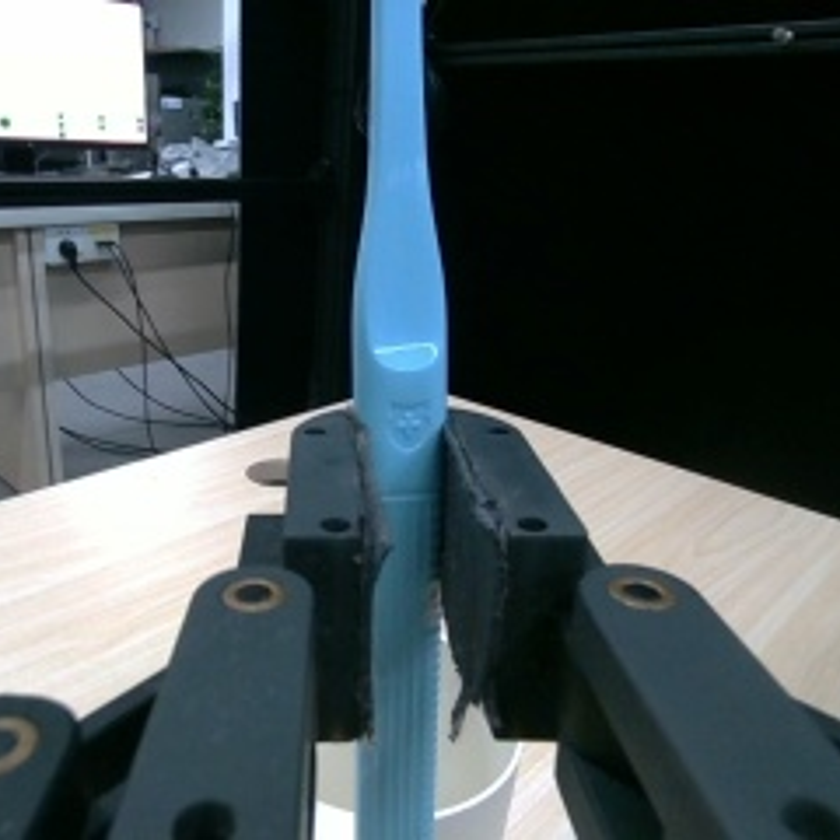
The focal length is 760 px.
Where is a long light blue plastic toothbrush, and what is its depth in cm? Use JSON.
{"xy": [397, 327], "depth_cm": 9.5}
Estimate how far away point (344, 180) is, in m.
1.36
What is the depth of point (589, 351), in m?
1.22
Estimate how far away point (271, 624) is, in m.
0.07
